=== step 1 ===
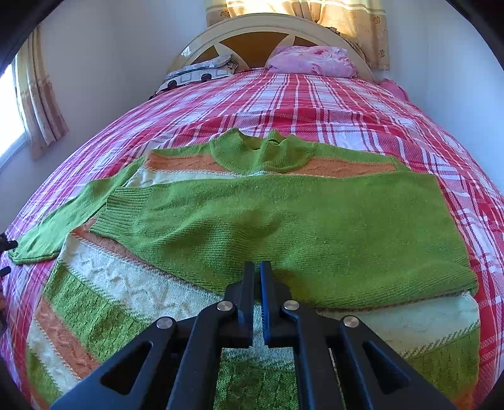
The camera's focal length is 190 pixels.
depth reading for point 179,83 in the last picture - 1081 mm
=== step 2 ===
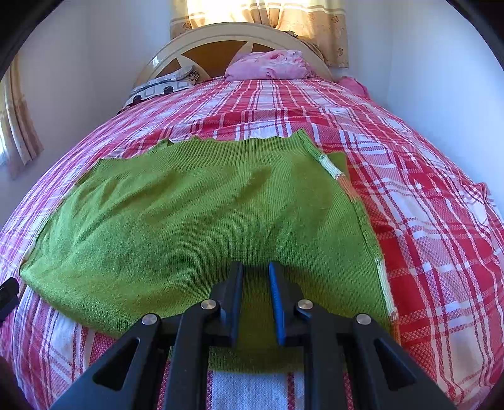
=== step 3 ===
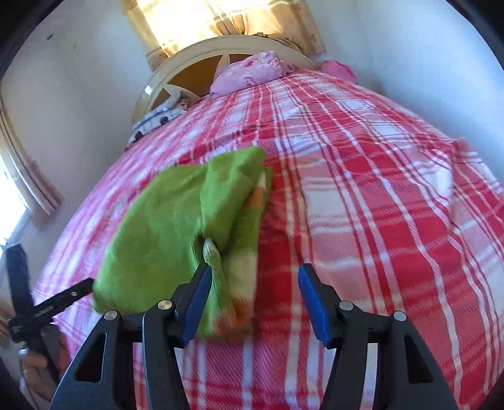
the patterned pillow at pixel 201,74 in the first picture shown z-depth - 1067 mm
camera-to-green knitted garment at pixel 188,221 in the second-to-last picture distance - 141 mm
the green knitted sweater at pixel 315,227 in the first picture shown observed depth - 130 mm
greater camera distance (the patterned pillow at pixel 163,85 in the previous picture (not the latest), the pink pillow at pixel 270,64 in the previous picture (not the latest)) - the patterned pillow
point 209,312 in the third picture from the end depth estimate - 70 mm
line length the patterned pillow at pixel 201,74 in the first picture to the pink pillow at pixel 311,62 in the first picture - 758 mm
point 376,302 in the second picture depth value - 89 mm
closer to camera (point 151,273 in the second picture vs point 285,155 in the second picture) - point 151,273 in the second picture
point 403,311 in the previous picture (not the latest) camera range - 83 mm
